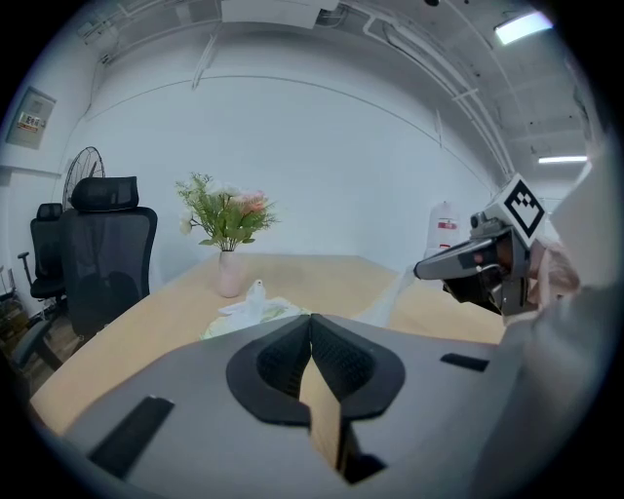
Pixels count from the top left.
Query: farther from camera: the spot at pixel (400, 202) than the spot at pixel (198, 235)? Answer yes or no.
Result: yes
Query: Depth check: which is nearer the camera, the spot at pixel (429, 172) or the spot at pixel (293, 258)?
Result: the spot at pixel (293, 258)
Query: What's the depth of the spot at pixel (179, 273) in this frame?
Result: 0.782 metres
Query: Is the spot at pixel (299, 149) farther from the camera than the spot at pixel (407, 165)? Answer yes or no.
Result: no
